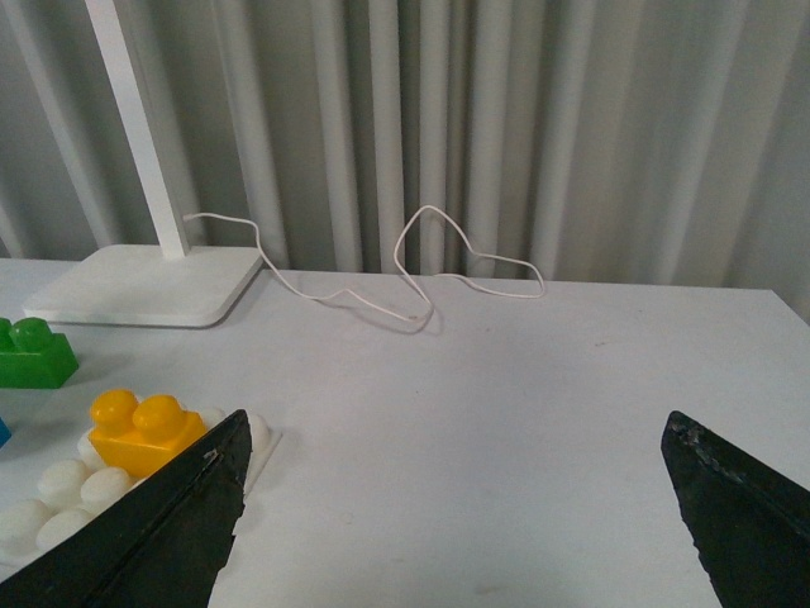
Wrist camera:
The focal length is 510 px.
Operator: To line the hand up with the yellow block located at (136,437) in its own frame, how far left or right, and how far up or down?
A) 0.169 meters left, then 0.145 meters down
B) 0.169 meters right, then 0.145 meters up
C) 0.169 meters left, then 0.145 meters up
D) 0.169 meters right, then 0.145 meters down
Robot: A
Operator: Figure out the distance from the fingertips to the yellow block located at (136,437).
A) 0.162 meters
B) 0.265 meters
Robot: B
